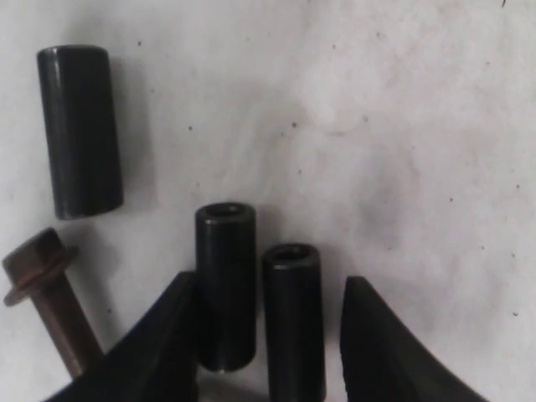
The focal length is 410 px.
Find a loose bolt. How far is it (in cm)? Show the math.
Location: (42, 293)
Opposite edges: (30, 238), (62, 362)
Size in pixels = sqrt((62 - 30)^2 + (362 - 238)^2) = 128 px
Real size ≈ 3.1 cm
Distance from the camera = focal length * real size / size in pixels = 410 * 3.1 / 128 = 9.9 cm
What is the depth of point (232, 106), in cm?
11.1
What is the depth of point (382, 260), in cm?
12.2
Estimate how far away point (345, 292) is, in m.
0.114
